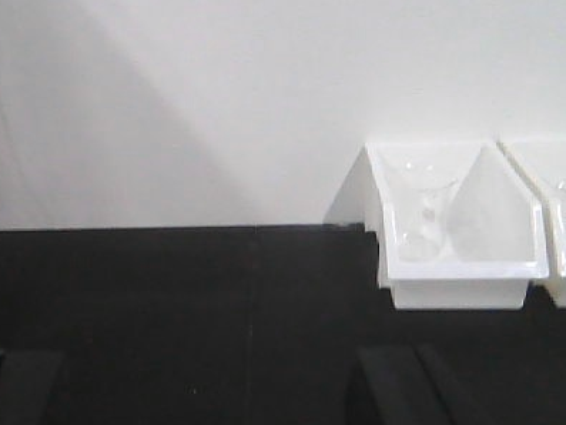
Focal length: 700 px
Operator: please estimate depth for the spot at pixel (x=153, y=384)
(in meters) A rough figure will do.
Robot: 0.66
Operator: Guess how far the spot at pixel (x=73, y=310) is from the lens. (in meters) A rough figure will do.
Robot: 0.77
Operator: Does the spot at pixel (x=298, y=143) or the spot at pixel (x=265, y=338) sit farther from the camera?
Robot: spot at pixel (x=298, y=143)
Operator: Estimate depth: the spot at pixel (x=503, y=300). (in meters) A rough figure will do.
Robot: 0.75
Operator: Report the point-to-point distance between the spot at pixel (x=503, y=300) and the spot at pixel (x=73, y=310). (in meters) A rough figure will do.
Robot: 0.46
Operator: Along the viewing direction, how far away is the spot at pixel (x=183, y=97)? (in meters) A rough figure will do.
Robot: 0.87
Operator: Can you measure the spot at pixel (x=153, y=384) to the spot at pixel (x=298, y=143)? (in meters) A rough figure will do.
Robot: 0.38
Operator: Depth to the spot at pixel (x=337, y=318), please. (in meters) A rough figure will do.
Robot: 0.75
